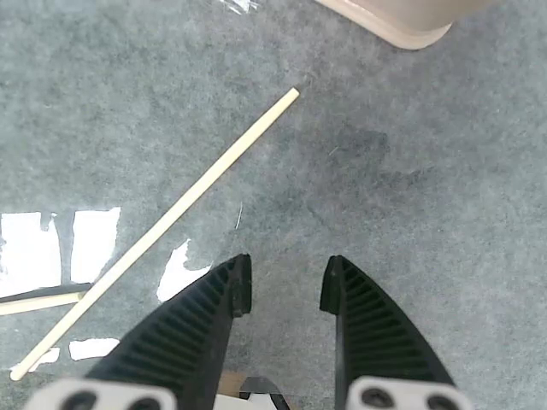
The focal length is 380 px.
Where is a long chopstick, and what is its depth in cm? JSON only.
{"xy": [162, 226], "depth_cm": 18.5}
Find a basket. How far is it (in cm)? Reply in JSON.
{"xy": [402, 30], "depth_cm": 16.7}
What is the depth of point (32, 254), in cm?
18.4
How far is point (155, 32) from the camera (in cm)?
17.2
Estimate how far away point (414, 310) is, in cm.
20.1
